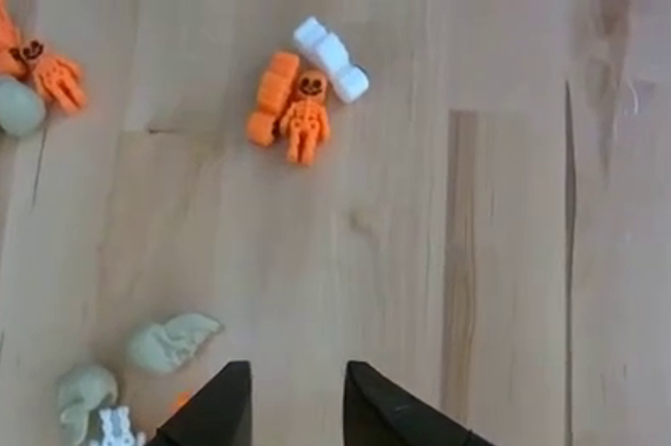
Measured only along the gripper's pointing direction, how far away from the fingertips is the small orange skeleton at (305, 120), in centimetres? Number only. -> 12.5
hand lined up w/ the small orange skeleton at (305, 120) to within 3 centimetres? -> Nope
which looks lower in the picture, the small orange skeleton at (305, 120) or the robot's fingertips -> The robot's fingertips
